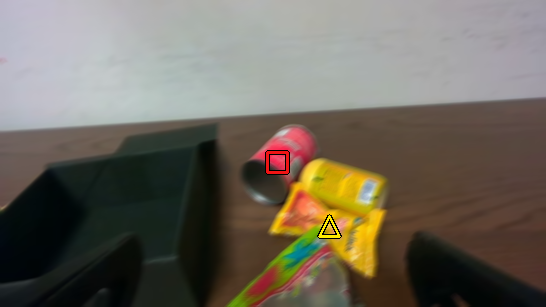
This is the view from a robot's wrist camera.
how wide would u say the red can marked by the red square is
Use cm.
Approximately 6.1 cm.
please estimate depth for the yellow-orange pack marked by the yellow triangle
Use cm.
Looks like 27.9 cm.
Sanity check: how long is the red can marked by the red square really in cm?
Around 11.9 cm long.
